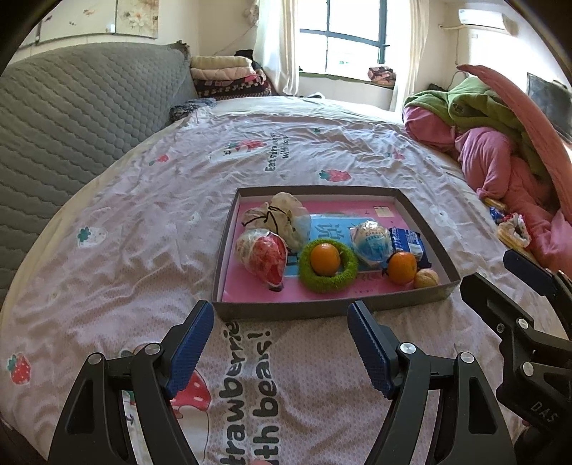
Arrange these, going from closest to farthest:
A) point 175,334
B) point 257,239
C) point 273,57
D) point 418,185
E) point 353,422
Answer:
point 175,334
point 353,422
point 257,239
point 418,185
point 273,57

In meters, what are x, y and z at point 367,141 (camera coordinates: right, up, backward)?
(0.280, 0.344, -0.635)

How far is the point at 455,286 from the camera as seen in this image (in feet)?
0.706

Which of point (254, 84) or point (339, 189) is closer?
point (339, 189)

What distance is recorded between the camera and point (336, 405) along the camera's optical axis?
0.160 metres

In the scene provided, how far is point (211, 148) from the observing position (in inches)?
21.63

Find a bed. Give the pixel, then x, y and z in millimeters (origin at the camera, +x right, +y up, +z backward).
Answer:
[143,222], at (-243, 41, -329)

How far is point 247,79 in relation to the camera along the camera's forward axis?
1410 millimetres

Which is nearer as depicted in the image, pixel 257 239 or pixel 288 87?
pixel 257 239

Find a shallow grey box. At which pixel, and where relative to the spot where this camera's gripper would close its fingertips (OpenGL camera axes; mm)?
(229, 308), offset (-53, -28, -80)

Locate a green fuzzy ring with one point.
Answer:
(349,270)

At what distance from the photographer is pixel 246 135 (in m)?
0.630

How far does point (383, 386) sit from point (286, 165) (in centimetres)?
48.5

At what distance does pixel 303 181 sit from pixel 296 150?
0.162 metres

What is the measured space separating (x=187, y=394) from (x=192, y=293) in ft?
0.406

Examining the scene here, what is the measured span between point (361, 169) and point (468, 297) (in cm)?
46.8

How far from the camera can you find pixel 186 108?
100.1cm

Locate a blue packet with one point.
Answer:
(411,241)

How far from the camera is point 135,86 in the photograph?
0.651m

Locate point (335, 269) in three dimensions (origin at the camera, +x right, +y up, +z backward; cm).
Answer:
(6.1, -2.7, -24.8)

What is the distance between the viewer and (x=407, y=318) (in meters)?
0.217
